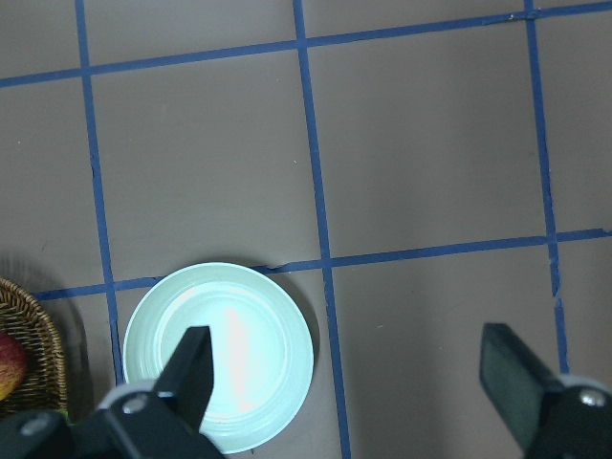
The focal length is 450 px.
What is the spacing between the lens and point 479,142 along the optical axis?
18.64 inches

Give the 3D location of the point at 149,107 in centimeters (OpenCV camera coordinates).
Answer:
(-17.9, -13.1, 48.6)

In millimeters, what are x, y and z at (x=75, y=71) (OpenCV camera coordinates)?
(-262, -172, 489)

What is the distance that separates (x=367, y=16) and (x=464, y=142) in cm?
16.9

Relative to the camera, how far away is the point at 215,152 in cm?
48.4

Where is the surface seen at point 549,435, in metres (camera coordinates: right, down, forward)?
(0.045, 0.039, 0.084)

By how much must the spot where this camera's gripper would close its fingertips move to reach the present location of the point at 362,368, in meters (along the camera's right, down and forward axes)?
(0.041, 0.113, 0.321)

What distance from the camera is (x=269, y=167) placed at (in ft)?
1.581

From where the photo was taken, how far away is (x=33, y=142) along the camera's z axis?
19.33 inches

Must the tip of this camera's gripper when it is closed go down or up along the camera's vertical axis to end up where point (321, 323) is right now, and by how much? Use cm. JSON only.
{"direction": "down", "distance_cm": 6.5}

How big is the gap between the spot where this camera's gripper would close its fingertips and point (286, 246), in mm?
326

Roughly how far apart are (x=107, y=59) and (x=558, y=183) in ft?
1.651

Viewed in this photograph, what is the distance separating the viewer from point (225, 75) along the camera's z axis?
1.584 feet

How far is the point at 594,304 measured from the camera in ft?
1.545

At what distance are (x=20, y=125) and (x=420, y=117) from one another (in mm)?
437

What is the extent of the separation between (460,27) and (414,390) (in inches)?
15.36

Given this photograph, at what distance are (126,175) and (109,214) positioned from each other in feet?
0.154

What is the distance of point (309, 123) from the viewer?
1.575ft

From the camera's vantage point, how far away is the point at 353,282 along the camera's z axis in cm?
47.9

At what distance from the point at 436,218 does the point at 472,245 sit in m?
0.048

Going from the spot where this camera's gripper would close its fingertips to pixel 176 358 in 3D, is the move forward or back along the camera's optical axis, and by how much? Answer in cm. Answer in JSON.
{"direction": "back", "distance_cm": 3.8}

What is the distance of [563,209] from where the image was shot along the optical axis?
471 millimetres
